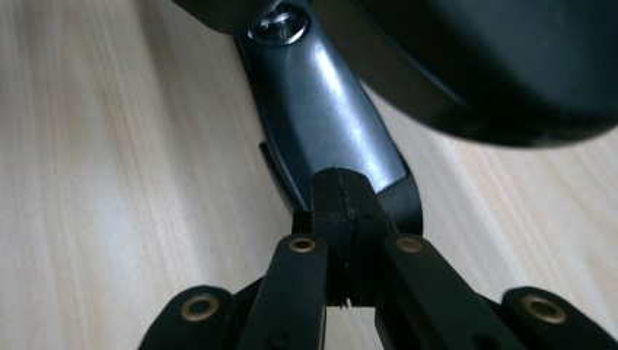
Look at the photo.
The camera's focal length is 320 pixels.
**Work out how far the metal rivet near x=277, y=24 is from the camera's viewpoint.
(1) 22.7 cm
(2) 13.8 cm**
(2) 13.8 cm

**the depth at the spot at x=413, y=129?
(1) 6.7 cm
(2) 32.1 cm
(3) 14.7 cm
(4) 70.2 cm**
(3) 14.7 cm

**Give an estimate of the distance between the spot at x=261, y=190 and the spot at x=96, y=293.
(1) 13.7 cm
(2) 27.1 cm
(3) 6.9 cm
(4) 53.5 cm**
(3) 6.9 cm

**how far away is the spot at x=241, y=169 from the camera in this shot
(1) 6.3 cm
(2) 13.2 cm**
(2) 13.2 cm

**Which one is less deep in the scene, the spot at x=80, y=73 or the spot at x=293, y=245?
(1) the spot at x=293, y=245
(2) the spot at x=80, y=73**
(1) the spot at x=293, y=245

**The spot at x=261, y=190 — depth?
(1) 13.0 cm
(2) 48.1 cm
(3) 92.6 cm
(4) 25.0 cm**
(1) 13.0 cm

